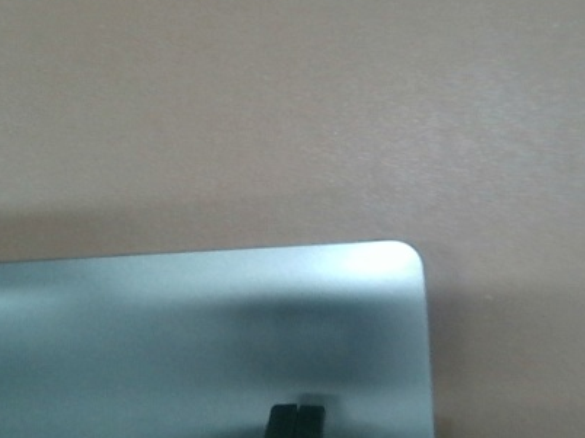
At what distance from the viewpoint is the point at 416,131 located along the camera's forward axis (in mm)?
192

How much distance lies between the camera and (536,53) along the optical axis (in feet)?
0.610

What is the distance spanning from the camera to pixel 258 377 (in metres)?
0.189

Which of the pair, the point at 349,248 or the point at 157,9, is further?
the point at 157,9

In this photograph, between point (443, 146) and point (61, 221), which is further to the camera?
point (61, 221)

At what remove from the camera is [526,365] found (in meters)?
0.182

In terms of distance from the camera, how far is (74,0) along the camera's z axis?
21.6cm

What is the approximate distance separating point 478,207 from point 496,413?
0.231 ft

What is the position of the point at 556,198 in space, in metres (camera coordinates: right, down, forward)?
(0.089, -0.007, 0.183)

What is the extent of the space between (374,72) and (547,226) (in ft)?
0.260

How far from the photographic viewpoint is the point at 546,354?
181mm

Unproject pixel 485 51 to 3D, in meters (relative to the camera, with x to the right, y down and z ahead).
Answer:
(0.066, -0.057, 0.189)

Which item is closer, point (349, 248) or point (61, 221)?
point (349, 248)

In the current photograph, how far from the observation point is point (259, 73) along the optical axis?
0.202 metres

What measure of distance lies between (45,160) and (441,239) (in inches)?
5.77

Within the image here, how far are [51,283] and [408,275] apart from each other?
12.3 centimetres

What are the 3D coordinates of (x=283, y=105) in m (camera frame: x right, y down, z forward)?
(-0.003, -0.040, 0.200)

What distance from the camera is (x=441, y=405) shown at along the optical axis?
18.7 cm

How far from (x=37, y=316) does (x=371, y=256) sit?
0.118m

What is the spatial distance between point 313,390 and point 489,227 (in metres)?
0.081

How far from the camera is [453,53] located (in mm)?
191
